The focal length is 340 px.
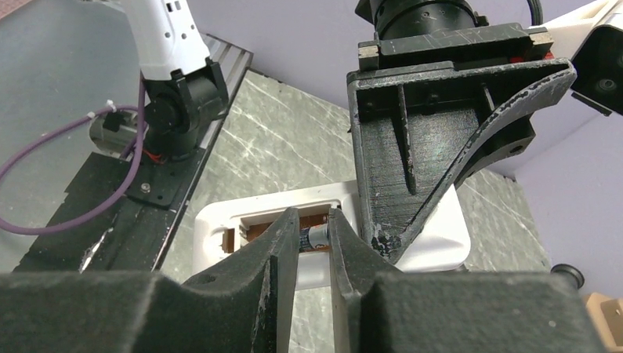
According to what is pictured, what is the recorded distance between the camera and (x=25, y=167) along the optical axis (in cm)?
40.4

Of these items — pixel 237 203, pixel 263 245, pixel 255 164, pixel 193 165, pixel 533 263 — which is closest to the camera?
pixel 263 245

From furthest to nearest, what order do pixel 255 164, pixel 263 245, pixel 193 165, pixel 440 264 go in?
pixel 255 164
pixel 193 165
pixel 440 264
pixel 263 245

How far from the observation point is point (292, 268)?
0.393 ft

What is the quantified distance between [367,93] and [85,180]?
1.318 ft

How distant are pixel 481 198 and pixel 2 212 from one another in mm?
781

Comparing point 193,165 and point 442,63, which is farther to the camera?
point 193,165

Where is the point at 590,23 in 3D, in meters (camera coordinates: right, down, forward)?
(0.130, -0.071, 0.151)

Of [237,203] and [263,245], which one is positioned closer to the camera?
[263,245]

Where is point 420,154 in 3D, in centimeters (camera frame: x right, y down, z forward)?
(4.9, -1.0, 15.2)

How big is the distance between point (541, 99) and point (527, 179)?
0.798 meters

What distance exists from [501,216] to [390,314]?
2.621ft

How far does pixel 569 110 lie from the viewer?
707mm

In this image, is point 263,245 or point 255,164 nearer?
point 263,245

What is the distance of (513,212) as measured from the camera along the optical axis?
0.739 meters

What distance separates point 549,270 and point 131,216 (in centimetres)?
76.3

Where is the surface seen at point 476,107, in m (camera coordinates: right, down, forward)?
(0.077, -0.032, 0.155)

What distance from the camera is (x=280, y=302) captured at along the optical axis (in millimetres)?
91

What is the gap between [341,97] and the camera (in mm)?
744

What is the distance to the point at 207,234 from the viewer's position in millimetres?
168

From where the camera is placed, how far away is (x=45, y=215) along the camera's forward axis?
38.3cm

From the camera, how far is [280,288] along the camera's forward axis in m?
0.091

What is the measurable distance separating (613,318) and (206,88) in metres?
0.512
